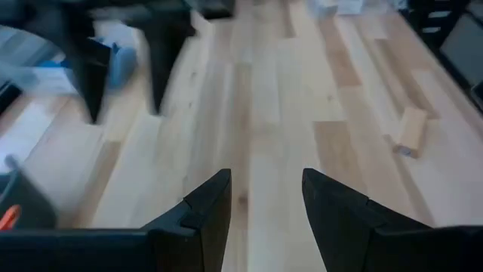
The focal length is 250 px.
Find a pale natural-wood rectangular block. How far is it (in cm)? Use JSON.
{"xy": [415, 116], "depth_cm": 32.1}
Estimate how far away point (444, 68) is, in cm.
40.3
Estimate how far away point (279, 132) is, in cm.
33.7
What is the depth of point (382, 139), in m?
0.319
